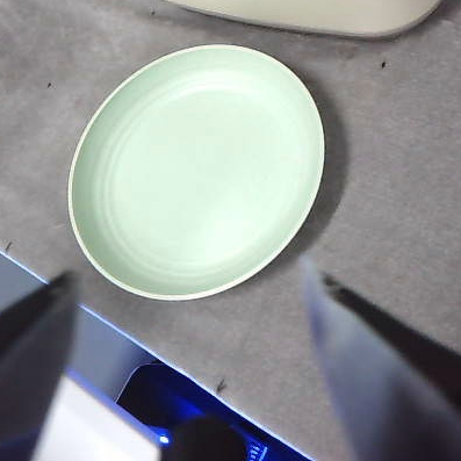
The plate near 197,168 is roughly 19.8 cm across.
